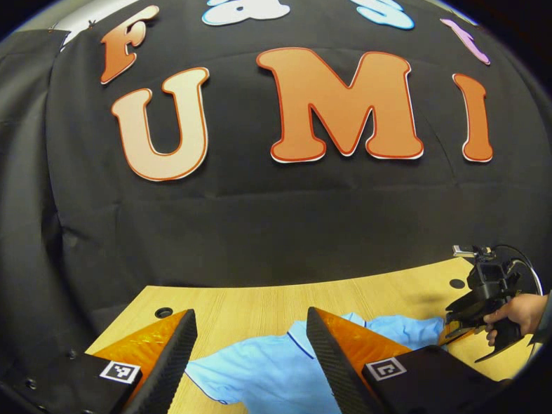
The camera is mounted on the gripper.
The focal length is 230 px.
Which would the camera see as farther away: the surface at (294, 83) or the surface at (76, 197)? The surface at (76, 197) is further away.
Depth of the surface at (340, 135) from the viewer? Maybe 0.466m.
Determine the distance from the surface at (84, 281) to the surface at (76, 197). Straight line: 0.331m.
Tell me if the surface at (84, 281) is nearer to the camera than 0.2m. nope
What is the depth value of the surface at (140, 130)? 0.503m or so.
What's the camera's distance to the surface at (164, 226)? Close to 0.588m.
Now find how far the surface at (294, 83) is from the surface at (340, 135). About 0.169m, straight-line.
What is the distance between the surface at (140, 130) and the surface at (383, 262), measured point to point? Close to 0.798m.
